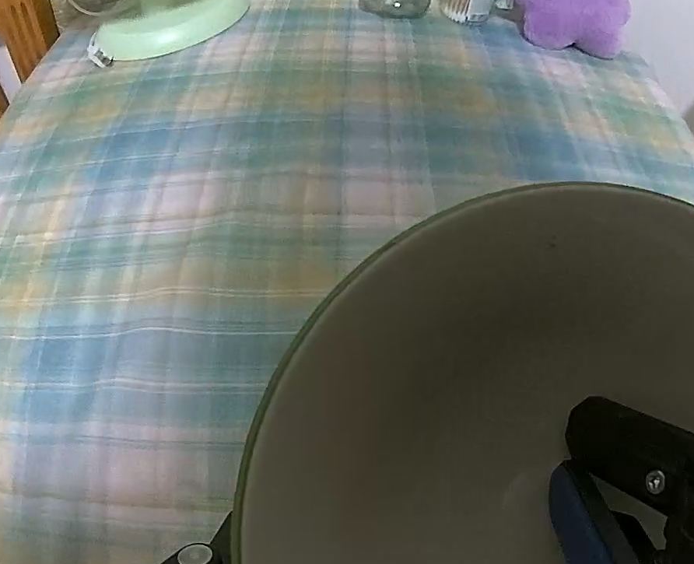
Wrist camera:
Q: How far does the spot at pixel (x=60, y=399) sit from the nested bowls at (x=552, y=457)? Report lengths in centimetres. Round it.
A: 26 centimetres.
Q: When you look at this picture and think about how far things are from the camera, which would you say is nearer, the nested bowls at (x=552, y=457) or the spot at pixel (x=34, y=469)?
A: The nested bowls at (x=552, y=457).
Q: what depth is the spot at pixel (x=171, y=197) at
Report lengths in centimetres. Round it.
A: 31 centimetres.
